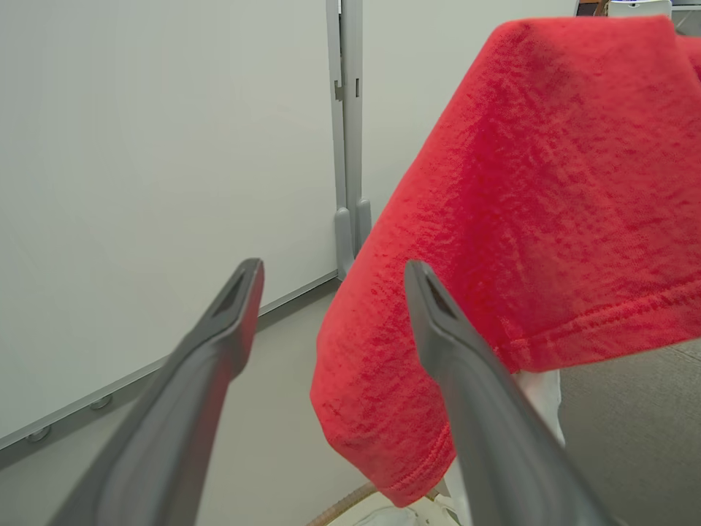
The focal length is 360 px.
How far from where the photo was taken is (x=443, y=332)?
0.09m

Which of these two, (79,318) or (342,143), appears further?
(342,143)

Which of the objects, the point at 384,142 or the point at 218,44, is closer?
the point at 218,44

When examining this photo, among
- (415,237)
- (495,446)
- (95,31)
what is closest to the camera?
(495,446)

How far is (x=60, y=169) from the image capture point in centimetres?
46.4

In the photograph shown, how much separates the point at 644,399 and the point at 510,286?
299 millimetres

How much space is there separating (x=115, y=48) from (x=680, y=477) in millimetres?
826

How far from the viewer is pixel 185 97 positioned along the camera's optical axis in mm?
541

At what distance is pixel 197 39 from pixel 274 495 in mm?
724

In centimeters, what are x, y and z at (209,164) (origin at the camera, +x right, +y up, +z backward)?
(-24.6, 17.4, -60.5)

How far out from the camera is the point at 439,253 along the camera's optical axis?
0.18 metres

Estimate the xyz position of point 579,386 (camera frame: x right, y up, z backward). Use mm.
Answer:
(251, -136, -390)

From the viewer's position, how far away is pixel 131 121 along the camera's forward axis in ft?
1.65

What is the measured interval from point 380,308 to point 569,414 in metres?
0.35

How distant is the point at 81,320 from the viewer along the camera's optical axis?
0.55 metres

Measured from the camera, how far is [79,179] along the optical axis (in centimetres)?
48.4

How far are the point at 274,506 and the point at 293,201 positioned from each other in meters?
0.56

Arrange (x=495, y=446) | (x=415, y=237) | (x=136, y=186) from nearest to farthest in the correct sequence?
(x=495, y=446)
(x=415, y=237)
(x=136, y=186)

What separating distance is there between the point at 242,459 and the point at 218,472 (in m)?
0.04

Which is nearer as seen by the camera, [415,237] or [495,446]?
[495,446]

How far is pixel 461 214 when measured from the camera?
184 mm

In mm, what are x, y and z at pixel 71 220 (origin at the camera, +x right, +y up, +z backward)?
(-420, 65, -494)

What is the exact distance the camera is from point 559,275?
164 millimetres
